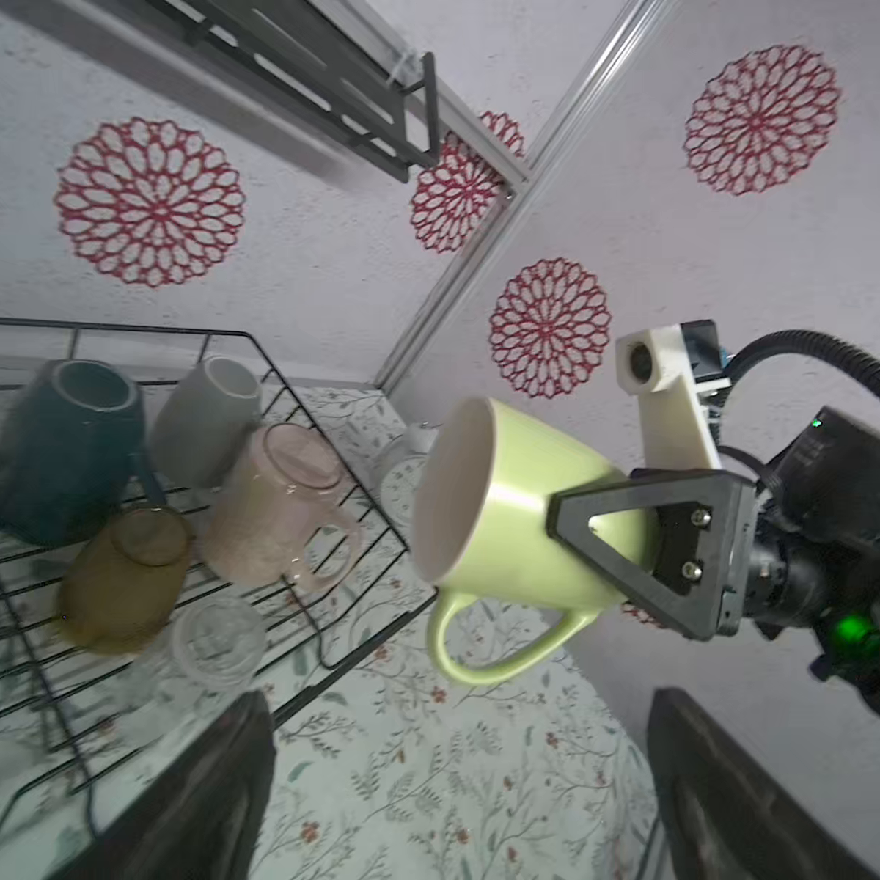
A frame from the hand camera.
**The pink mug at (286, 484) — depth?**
36.9 cm.

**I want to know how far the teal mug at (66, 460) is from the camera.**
31.4 cm.

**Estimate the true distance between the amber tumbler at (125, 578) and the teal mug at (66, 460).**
8.2 cm.

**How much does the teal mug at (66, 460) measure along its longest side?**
12.9 cm.

